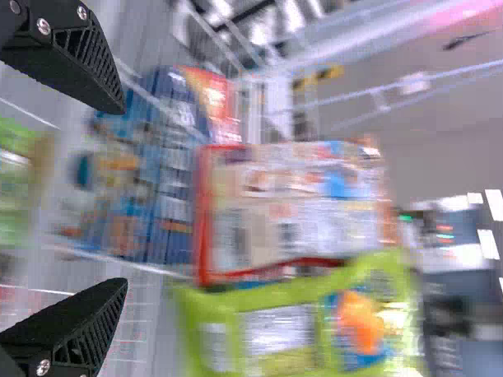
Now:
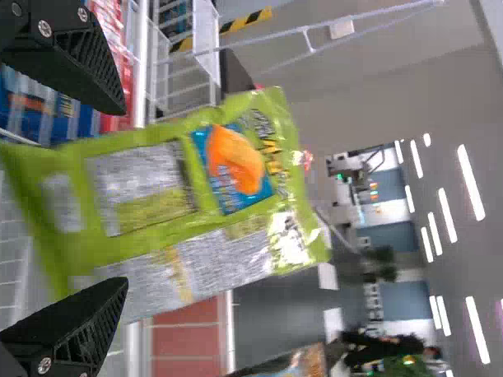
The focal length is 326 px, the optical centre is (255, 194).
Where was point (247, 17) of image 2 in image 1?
[318, 75]
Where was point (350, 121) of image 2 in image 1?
[422, 174]
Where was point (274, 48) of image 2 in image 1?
[343, 104]
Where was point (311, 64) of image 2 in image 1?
[381, 120]
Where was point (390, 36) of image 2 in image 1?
[466, 92]
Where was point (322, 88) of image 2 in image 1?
[392, 144]
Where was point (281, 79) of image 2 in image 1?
[350, 134]
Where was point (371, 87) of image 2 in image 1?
[446, 143]
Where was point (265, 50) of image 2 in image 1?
[334, 106]
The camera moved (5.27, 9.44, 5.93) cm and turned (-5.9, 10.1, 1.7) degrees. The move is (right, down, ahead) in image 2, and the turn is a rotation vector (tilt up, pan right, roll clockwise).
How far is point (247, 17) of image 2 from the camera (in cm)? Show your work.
In image 1: (318, 75)
Lens distortion: small
With the camera's turn undone = (318, 75) rotated by (5.9, -10.1, -1.7) degrees = (257, 37)
Shift in y = 37 - 17 = 20 px
Pixels from centre = 37 - 194 = -157 px
Depth = (focal length · move down - pixels from centre · move ahead) / shift = (326 · 9.44 - (-157) · 5.93) / 20 = (3077.44 - (-931.01)) / 20 = 4008.45 / 20 = 200.4 cm
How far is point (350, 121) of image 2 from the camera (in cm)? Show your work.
In image 1: (422, 174)
Lens distortion: small
With the camera's turn undone = (422, 174) rotated by (5.9, -10.1, -1.7) degrees = (355, 139)
Shift in y = 139 - 121 = 18 px
Pixels from centre = 139 - 194 = -55 px
Depth = (focal length · move down - pixels from centre · move ahead) / shift = (326 · 9.44 - (-55) · 5.93) / 18 = (3077.44 - (-326.15)) / 18 = 3403.59 / 18 = 189.1 cm
